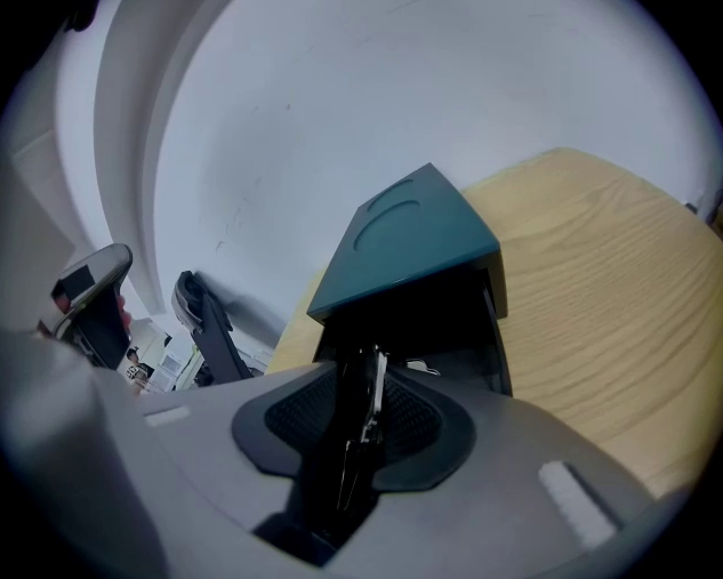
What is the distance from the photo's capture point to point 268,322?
0.77m

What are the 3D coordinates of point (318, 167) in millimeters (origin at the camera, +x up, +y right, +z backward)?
(222, -79, -268)

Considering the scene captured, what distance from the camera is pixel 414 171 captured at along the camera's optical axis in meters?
0.25

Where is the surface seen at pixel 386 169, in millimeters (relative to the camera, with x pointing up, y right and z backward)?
(202, 43, -253)

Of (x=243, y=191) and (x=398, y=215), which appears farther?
(x=243, y=191)

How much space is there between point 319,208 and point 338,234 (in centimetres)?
7.0

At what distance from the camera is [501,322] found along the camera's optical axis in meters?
0.11

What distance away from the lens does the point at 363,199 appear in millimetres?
299

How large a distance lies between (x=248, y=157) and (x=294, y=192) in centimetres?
13.0

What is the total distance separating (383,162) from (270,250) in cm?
36.0

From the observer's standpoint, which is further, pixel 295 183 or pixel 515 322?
pixel 295 183

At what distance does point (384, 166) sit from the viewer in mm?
250

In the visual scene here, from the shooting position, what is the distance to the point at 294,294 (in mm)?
558

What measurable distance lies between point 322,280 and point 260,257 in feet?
1.28

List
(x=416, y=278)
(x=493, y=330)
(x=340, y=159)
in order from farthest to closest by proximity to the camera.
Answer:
(x=340, y=159) > (x=416, y=278) > (x=493, y=330)

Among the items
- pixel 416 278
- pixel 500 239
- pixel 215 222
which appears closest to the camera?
pixel 416 278

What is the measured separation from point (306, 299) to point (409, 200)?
28.7 cm

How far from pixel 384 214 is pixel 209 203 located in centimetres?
49.6

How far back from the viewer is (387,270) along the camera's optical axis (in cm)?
12.2

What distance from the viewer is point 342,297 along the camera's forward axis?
0.14 meters

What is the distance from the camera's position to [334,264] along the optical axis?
0.19 m

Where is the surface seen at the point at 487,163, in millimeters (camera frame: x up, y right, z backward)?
(204, 206, -206)

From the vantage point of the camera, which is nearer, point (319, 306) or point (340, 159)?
point (319, 306)
